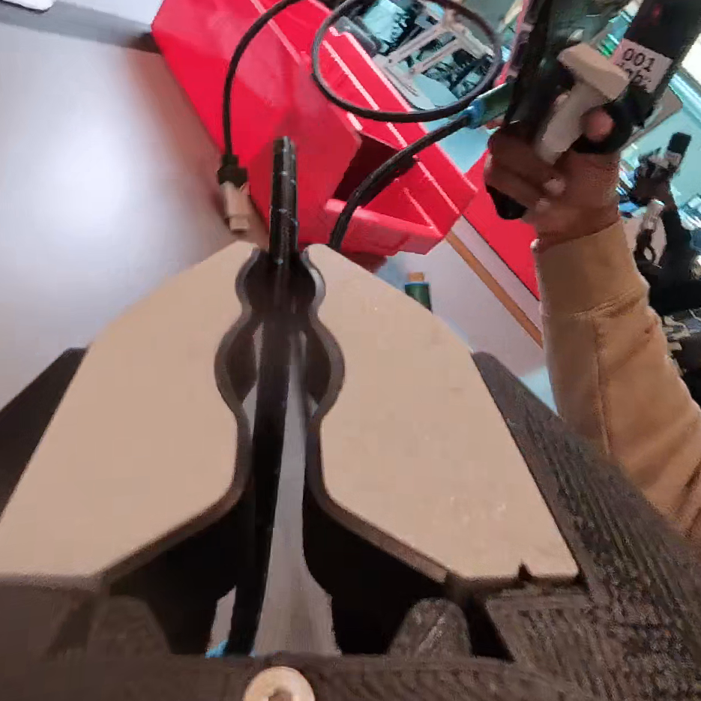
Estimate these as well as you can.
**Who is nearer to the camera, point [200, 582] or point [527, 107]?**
Point [200, 582]

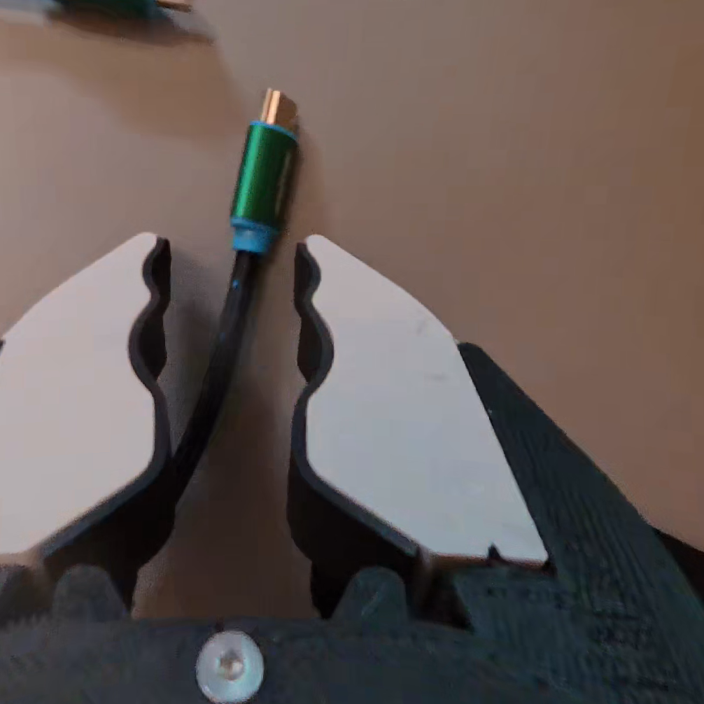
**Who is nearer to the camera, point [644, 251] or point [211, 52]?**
Point [211, 52]

